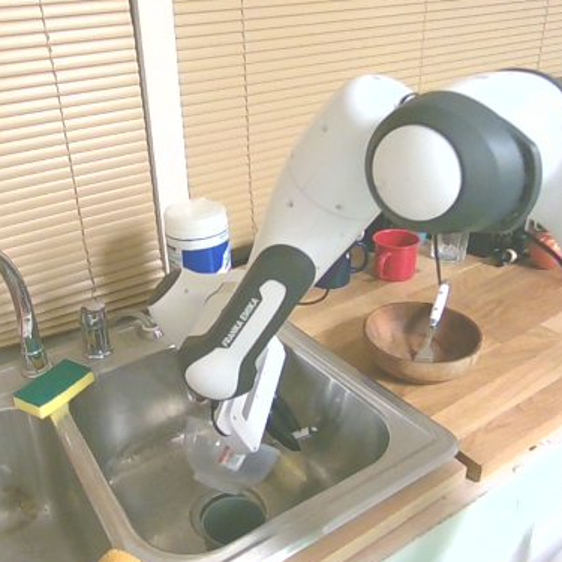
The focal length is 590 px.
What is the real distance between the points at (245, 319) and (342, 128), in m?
0.228
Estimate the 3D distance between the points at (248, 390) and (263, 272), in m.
0.178
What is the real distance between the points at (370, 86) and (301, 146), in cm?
8.5
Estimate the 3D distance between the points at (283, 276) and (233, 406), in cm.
30.0
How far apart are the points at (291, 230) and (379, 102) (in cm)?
14.8
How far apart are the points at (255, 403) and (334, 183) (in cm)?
42.8
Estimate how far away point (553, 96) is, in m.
0.450
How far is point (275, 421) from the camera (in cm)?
89.0
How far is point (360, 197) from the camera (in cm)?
54.3
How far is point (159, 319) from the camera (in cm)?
80.0
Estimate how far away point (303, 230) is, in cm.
58.1
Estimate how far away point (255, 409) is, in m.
0.852
